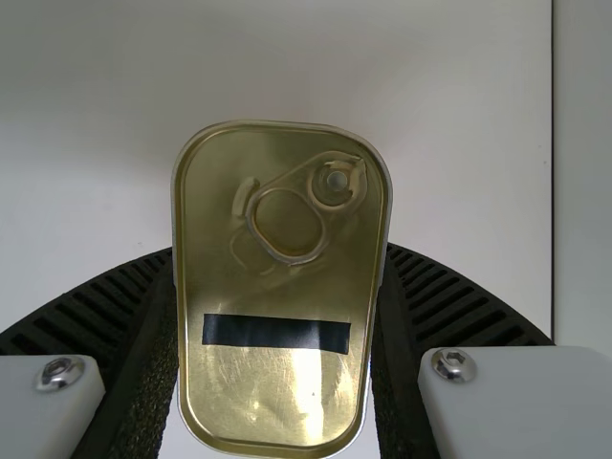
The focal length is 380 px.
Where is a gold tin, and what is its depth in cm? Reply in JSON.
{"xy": [282, 288], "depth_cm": 9.6}
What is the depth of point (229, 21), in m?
0.171
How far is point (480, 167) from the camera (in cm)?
19.7
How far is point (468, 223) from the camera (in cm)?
20.1
